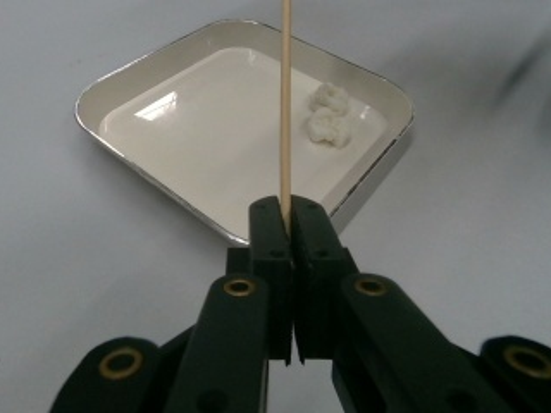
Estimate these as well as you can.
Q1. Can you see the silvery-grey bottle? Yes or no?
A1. No

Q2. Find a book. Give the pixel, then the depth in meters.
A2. Book not visible

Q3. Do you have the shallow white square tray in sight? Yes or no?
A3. Yes

